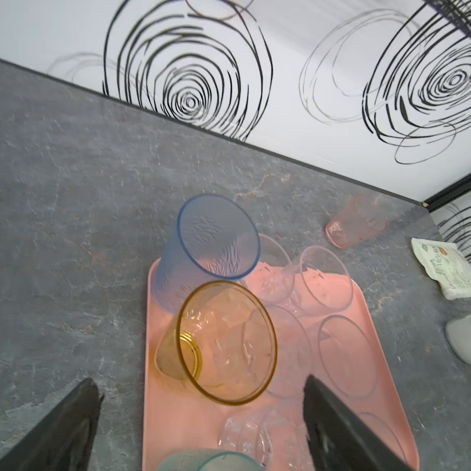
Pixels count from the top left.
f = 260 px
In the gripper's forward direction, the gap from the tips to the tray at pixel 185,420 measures 4 inches.
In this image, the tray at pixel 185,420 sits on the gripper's left.
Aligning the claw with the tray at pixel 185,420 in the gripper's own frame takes 1 inch to the left and 8 inches down.
